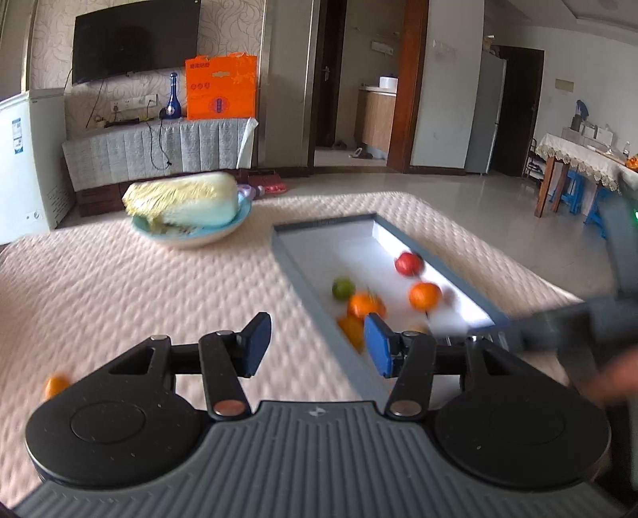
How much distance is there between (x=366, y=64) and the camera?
311.2cm

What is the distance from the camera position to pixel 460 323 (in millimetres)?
310

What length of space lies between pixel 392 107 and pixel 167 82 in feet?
7.184

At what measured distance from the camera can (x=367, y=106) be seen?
3.199 meters

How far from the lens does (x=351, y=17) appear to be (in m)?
2.713

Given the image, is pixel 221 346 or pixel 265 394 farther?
pixel 265 394

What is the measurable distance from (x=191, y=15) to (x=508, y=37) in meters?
4.429

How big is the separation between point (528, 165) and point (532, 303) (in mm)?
4173

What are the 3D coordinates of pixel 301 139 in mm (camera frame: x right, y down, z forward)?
(-125, -838, 2159)

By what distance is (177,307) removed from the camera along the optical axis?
30.4 cm

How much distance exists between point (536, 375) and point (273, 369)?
225mm

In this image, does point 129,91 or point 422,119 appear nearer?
point 129,91

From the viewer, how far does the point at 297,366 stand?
0.834 feet

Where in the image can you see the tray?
(303,275)

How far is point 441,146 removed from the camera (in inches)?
105.95

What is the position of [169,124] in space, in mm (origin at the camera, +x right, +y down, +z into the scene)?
(-837, -707, 1424)

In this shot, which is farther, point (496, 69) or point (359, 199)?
point (496, 69)

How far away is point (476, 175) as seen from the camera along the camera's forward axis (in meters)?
3.141
